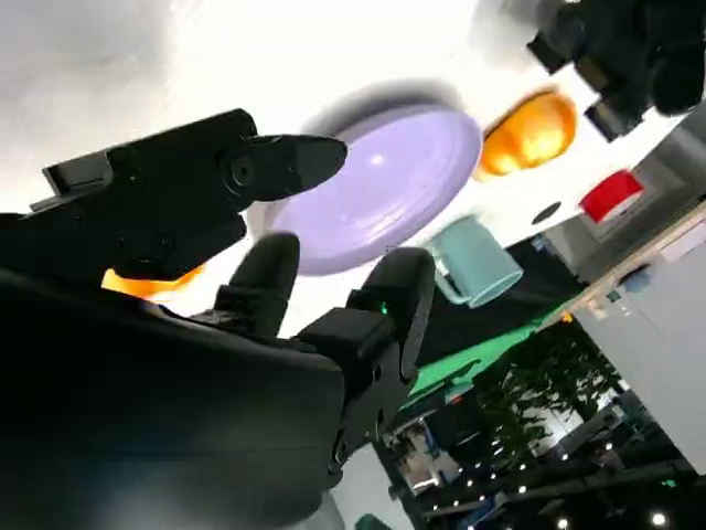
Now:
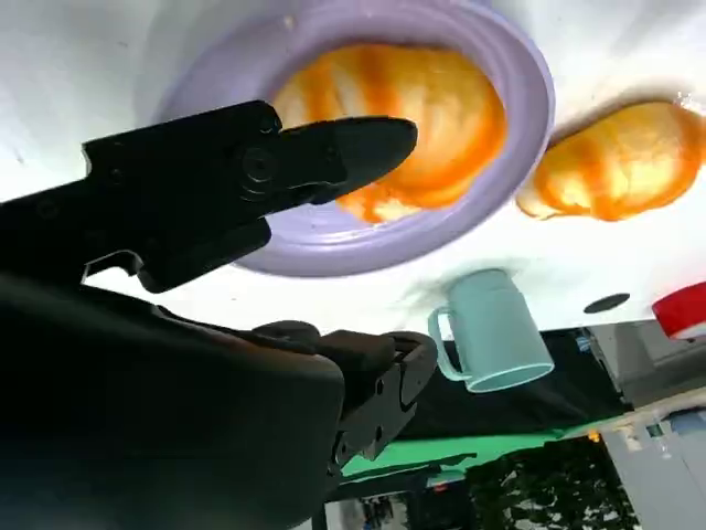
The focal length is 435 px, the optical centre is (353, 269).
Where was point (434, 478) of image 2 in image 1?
[449, 393]
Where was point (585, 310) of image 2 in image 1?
[532, 223]
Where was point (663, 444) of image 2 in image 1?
[622, 305]
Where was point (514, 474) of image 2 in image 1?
[510, 374]
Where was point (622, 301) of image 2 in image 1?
[557, 208]
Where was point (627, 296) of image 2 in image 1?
[559, 203]
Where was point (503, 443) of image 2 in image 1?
[498, 344]
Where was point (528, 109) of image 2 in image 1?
[472, 131]
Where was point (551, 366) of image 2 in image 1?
[520, 272]
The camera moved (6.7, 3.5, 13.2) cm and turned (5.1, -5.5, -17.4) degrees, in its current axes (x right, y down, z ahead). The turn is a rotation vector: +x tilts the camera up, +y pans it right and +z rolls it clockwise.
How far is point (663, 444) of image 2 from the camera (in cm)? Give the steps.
In image 1: (622, 305)
Lens distortion: small
Corrected for the turn = (622, 305) rotated by (-5.1, 5.5, 17.4) degrees = (657, 440)
Disparity in x = 657 - 663 = -6 px, too small to triangulate
Estimated depth ≈ 184.6 cm
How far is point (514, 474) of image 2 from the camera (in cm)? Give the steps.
In image 1: (510, 374)
Lens distortion: small
Corrected for the turn = (510, 374) rotated by (-5.1, 5.5, 17.4) degrees = (516, 472)
Disparity in x = 516 - 514 = 2 px, too small to triangulate
Estimated depth ≈ 345.9 cm
